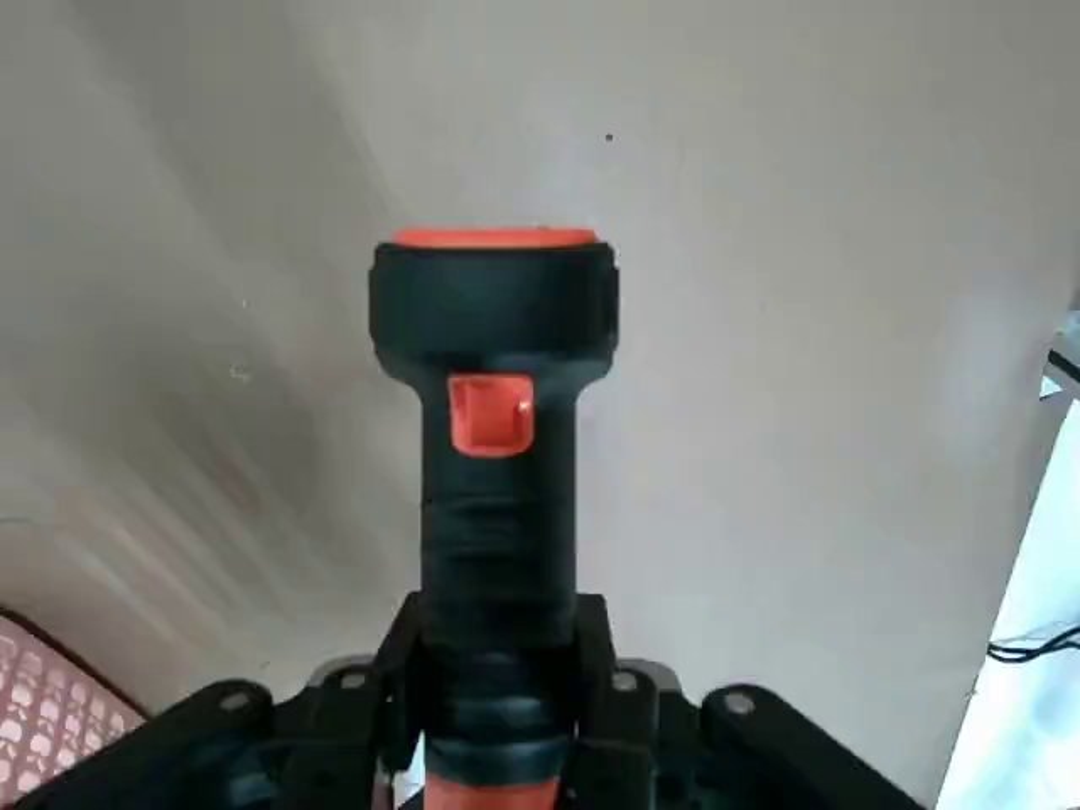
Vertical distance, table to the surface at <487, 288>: 208 mm.
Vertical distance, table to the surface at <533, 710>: 244 mm.
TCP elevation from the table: 212 mm.
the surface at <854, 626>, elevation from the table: 0 mm.
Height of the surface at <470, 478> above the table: 219 mm.
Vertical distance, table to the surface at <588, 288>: 206 mm.
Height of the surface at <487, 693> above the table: 241 mm.
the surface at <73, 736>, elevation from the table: 54 mm.
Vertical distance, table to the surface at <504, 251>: 204 mm.
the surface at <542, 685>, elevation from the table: 241 mm.
